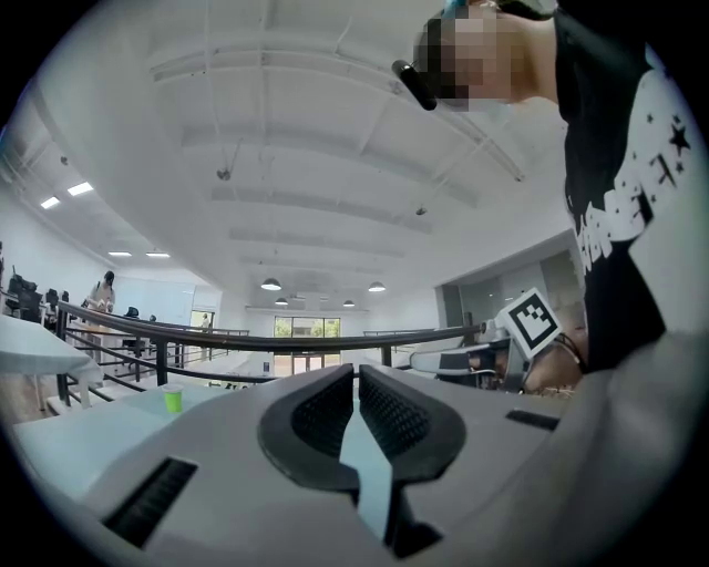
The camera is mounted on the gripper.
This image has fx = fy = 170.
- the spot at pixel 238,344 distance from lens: 0.795 m
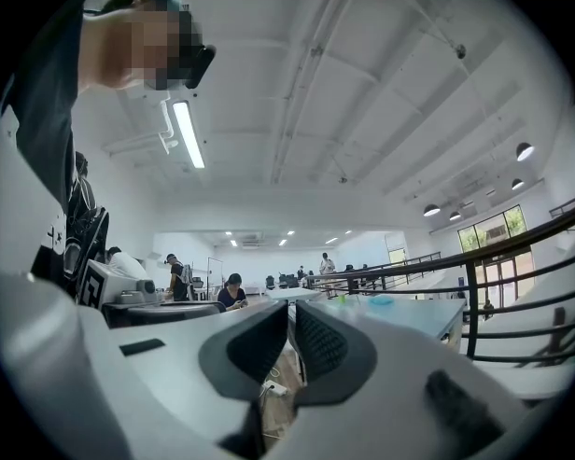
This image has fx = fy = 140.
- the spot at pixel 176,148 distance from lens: 2.299 m
